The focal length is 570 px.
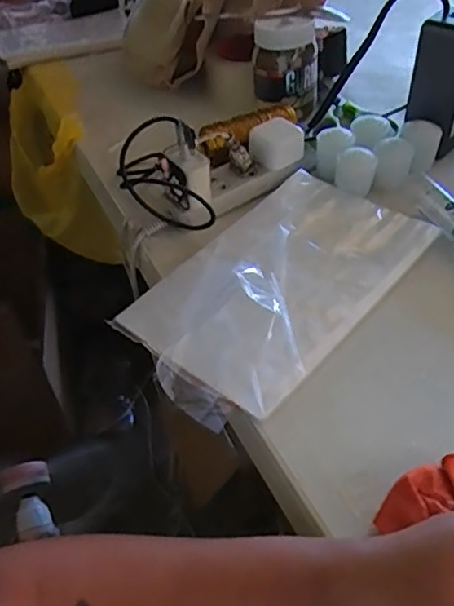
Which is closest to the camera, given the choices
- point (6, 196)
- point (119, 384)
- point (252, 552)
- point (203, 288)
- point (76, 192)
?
point (252, 552)

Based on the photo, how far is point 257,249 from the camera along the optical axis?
0.506 m

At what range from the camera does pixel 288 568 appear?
11.64 inches

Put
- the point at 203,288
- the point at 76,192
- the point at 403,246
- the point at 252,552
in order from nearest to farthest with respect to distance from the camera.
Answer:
the point at 252,552 → the point at 203,288 → the point at 403,246 → the point at 76,192

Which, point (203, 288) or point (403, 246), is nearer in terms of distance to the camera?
point (203, 288)

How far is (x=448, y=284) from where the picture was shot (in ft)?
1.633

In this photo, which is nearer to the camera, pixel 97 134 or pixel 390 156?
pixel 390 156

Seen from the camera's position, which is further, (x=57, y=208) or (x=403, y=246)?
(x=57, y=208)

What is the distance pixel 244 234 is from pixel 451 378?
21.4 cm

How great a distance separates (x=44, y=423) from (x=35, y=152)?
75.6cm

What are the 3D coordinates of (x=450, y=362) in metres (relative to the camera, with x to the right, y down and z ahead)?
(0.172, 0.046, 0.450)

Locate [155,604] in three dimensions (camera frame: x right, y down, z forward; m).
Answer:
(-0.037, 0.156, 0.293)

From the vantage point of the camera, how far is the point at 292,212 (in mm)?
545

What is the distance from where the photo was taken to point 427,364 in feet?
1.468

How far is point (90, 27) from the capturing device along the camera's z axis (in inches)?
39.37

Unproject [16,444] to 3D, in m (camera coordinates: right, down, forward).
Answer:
(-0.541, 0.363, 1.443)

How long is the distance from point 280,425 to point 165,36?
1.866 feet

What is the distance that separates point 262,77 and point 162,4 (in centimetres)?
18.9

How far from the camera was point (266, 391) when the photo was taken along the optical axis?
409mm

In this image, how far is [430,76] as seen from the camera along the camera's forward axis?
58.2cm

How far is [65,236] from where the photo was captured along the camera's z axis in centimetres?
79.6

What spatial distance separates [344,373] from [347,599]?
0.182 metres

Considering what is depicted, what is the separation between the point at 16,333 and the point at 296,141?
910 millimetres
